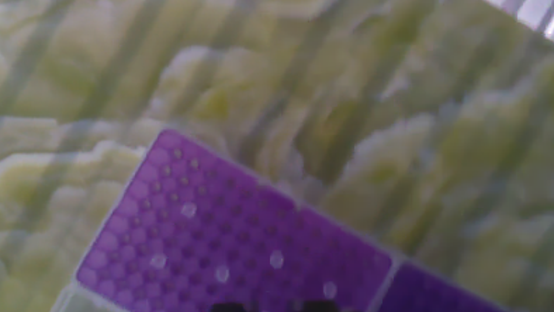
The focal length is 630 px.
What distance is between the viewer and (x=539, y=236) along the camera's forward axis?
330 mm

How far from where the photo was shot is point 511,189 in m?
0.33

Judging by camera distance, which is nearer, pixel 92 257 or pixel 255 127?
pixel 92 257

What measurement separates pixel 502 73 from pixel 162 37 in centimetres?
17.5

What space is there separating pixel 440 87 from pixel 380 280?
0.11m

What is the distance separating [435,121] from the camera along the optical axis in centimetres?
32.6

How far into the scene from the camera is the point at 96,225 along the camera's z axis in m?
0.33

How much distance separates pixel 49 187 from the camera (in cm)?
32.6

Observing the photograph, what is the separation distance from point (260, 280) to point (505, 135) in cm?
14.8

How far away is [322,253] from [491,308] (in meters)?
0.08

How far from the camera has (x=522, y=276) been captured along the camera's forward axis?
33.1cm

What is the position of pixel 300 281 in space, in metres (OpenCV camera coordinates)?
(0.010, 0.056, 0.284)

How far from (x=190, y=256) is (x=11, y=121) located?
0.397ft

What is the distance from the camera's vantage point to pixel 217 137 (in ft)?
1.07

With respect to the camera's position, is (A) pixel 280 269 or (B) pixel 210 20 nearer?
(A) pixel 280 269

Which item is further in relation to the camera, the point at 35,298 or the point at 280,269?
the point at 35,298

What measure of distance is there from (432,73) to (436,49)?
0.01 metres

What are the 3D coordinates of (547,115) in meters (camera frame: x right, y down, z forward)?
(0.140, -0.021, 0.326)

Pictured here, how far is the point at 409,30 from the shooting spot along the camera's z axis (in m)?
0.32

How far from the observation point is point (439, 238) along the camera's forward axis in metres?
0.33

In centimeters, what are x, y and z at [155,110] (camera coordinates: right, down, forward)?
(-6.2, -2.3, 32.4)
